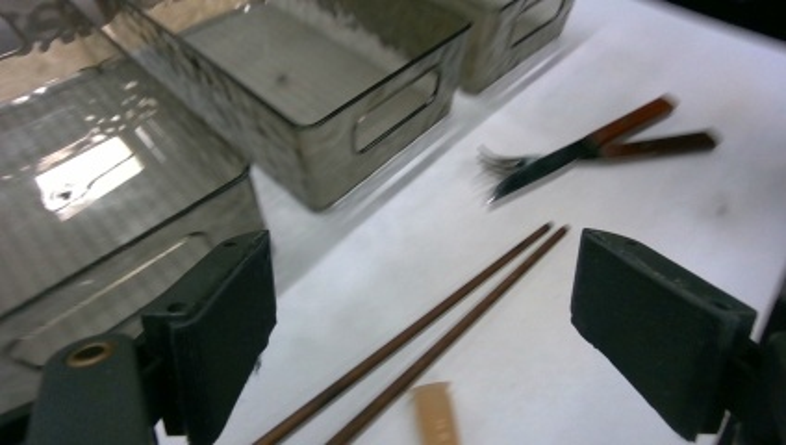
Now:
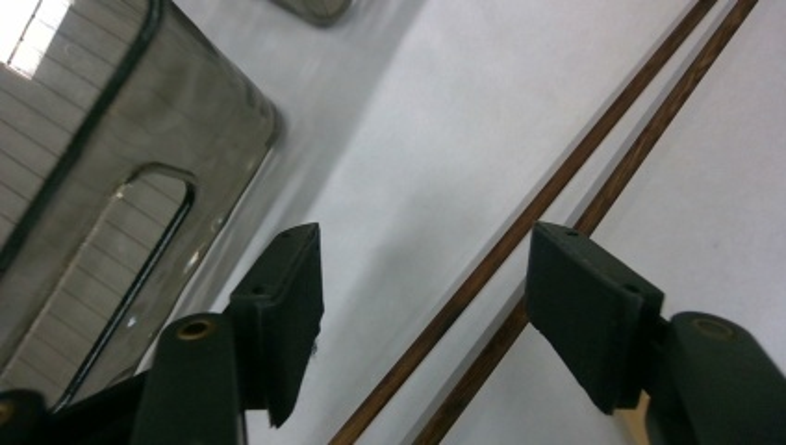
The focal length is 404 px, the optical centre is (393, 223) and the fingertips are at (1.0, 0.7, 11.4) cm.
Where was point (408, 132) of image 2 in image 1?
[343, 276]
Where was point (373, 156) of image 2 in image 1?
[318, 284]
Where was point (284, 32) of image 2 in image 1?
[291, 209]
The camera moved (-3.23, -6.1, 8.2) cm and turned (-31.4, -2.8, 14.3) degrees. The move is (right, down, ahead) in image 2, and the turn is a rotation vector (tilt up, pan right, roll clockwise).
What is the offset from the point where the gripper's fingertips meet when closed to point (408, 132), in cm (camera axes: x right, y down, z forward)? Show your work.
Match in image 1: (343, 276)
Lens distortion: small
Corrected for the turn = (343, 276) rotated by (31.4, 2.8, -14.3) degrees = (346, 56)
Disparity in y = 56 - 132 = -76 px
Pixels from centre = 56 - 223 = -167 px
Depth = (focal length * move down - pixels from centre * move ahead) / disparity = (404 * (-6.1) - (-167) * 8.2) / (-76) = (-2464.4 - (-1369.4)) / (-76) = -1095 / (-76) = 14.4 cm
Right of the camera = (x - centre x) * depth / focal length = (408 - 393) * 14.4 / 404 = 0.5 cm
Down from the camera = (y - centre y) * depth / focal length = (132 - 223) * 14.4 / 404 = -3.2 cm
From the fingertips = (right, down, depth) - fingertips = (0.5, -3.2, 14.4) - (1.0, 0.7, 11.4) = (-0.5, -3.9, 3.0) cm
Between the fingers? no
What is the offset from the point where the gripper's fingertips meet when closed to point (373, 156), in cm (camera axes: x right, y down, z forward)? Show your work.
Match in image 1: (318, 284)
Lens distortion: small
Corrected for the turn = (318, 284) rotated by (31.4, 2.8, -14.3) degrees = (324, 72)
Disparity in y = 72 - 156 = -84 px
Pixels from centre = 72 - 223 = -151 px
Depth = (focal length * move down - pixels from centre * move ahead) / disparity = (404 * (-6.1) - (-151) * 8.2) / (-84) = (-2464.4 - (-1238.2)) / (-84) = -1226.2 / (-84) = 14.6 cm
Right of the camera = (x - centre x) * depth / focal length = (373 - 393) * 14.6 / 404 = -0.7 cm
Down from the camera = (y - centre y) * depth / focal length = (156 - 223) * 14.6 / 404 = -2.4 cm
From the fingertips = (right, down, depth) - fingertips = (-0.7, -2.4, 14.6) - (1.0, 0.7, 11.4) = (-1.7, -3.1, 3.2) cm
Between the fingers? no
